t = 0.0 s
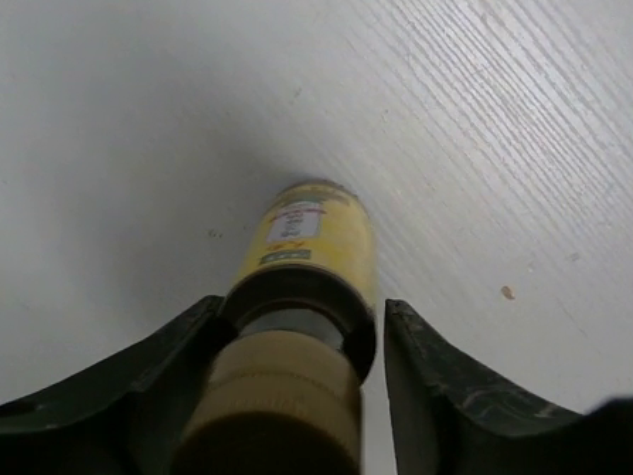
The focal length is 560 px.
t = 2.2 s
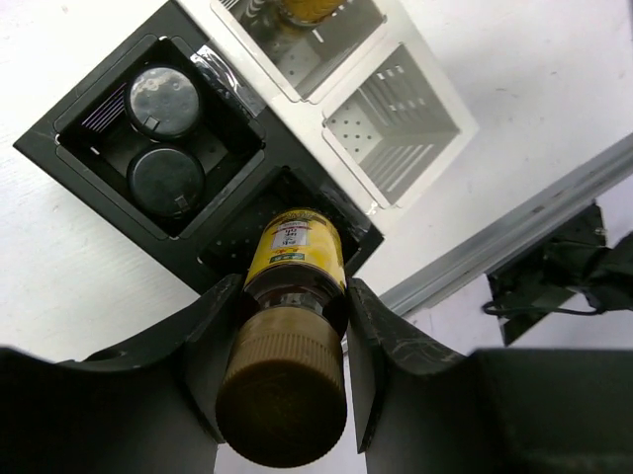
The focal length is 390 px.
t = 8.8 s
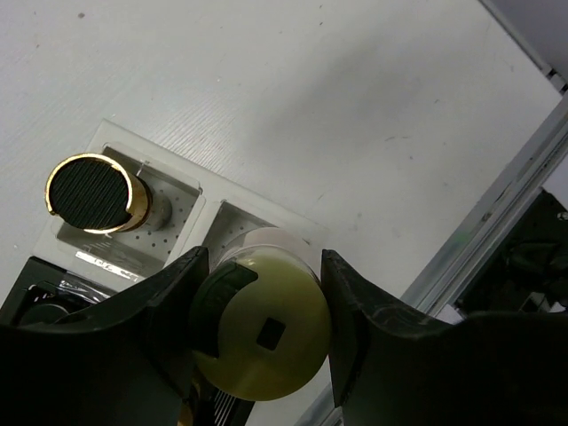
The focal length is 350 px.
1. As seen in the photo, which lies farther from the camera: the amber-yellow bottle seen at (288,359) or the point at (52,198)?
That would be the point at (52,198).
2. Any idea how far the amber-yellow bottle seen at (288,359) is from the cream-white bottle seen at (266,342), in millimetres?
9 mm
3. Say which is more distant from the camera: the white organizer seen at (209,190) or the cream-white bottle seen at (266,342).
My answer is the white organizer.
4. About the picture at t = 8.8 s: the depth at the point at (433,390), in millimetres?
51 mm from the camera.
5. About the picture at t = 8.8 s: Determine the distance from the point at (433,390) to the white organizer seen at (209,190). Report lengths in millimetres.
About 224 mm apart.
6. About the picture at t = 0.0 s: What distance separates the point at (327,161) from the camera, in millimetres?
Maybe 216 mm.
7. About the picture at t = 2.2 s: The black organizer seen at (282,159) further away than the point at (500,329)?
no
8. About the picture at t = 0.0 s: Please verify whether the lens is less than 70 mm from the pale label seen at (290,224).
no
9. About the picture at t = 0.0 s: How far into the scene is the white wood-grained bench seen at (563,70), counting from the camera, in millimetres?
Around 202 mm.
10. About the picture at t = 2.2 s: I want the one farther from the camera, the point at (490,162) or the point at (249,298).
The point at (490,162) lies farther out.
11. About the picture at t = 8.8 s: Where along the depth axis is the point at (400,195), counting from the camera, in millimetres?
The camera is 428 mm from the point at (400,195).
